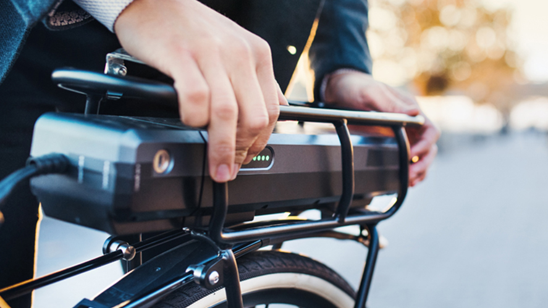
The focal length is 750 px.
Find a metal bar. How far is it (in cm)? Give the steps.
Location: (170, 98)
Endpoints: (51, 74), (419, 124)
Size in the image = sqrt((419 - 51)^2 + (124 - 74)^2) = 371 px
Actual size ≈ 31.0 cm
Depth = focal length * actual size / size in the image = 750 * 31.0 / 371 = 62.7 cm
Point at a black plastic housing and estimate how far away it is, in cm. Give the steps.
Location: (185, 181)
Endpoints: (34, 179), (396, 173)
Size in the image = sqrt((396 - 34)^2 + (179 - 173)^2) = 362 px
Actual size ≈ 31.5 cm
Depth = focal length * actual size / size in the image = 750 * 31.5 / 362 = 65.3 cm
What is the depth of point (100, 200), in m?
0.612
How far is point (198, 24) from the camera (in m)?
0.626
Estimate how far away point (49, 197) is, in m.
0.644
